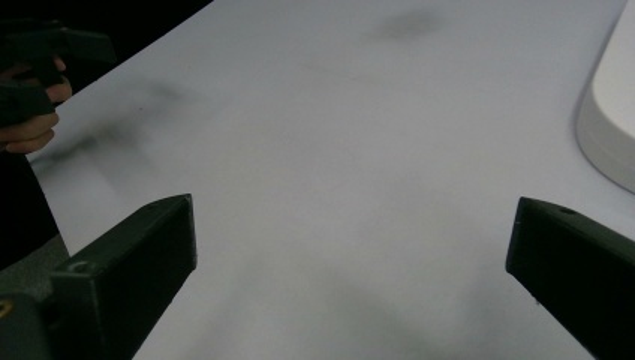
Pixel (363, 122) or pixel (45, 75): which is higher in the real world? Pixel (45, 75)
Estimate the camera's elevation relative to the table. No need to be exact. Approx. 16 cm
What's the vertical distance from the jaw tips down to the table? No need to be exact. Approx. 7 cm
